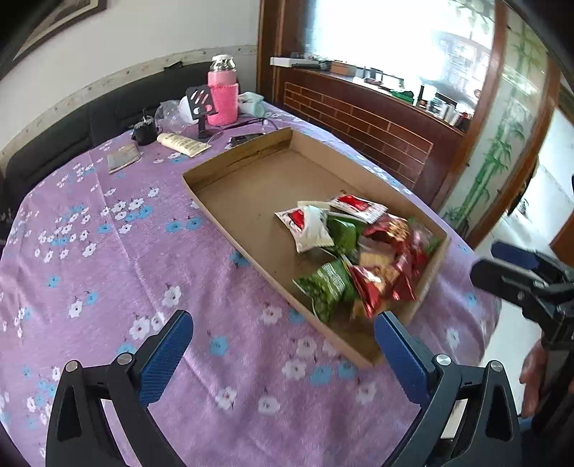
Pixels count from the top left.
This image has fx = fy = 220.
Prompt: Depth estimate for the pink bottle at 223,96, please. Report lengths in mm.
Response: 411

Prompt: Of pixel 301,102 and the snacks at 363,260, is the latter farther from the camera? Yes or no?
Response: No.

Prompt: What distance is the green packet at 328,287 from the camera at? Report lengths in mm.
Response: 188

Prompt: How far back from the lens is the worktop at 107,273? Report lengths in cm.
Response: 21.3

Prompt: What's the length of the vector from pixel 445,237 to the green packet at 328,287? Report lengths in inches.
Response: 7.4

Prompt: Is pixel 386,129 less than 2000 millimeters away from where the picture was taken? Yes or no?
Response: Yes.

